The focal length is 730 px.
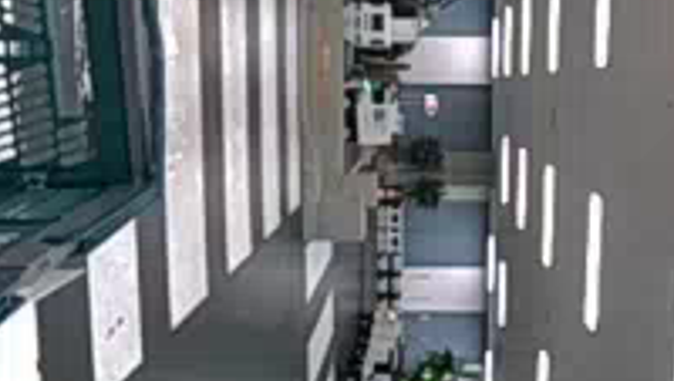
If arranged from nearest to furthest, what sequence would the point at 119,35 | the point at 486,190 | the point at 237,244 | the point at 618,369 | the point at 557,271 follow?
the point at 119,35, the point at 237,244, the point at 618,369, the point at 557,271, the point at 486,190

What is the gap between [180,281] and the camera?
3405 mm

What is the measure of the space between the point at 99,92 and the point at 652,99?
4942mm

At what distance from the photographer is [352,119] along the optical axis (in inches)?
363.93

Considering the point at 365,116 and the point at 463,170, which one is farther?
the point at 463,170

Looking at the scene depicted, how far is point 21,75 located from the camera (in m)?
0.50

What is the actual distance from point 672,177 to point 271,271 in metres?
2.80

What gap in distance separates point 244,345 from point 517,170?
7645mm

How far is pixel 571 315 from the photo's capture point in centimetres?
732.5

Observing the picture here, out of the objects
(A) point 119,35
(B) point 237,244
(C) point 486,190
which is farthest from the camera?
(C) point 486,190

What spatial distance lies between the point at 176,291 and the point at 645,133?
3424 millimetres

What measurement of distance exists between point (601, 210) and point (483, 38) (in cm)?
706.0

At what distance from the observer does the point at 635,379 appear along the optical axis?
16.868 feet

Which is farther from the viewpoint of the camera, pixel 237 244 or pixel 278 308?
pixel 278 308

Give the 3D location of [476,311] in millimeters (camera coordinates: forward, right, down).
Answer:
(13033, 2552, 2197)

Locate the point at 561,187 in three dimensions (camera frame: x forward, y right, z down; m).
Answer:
(7.901, 2.504, -0.037)

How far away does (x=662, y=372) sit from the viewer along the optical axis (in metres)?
4.54

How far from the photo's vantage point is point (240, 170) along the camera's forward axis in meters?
4.46

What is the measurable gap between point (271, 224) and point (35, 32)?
15.733 ft

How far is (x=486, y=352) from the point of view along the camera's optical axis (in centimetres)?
1282.9

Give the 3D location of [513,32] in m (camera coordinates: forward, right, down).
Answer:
(11.345, 2.826, -2.524)

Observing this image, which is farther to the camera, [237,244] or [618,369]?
[618,369]

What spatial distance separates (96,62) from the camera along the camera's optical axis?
47.6 centimetres
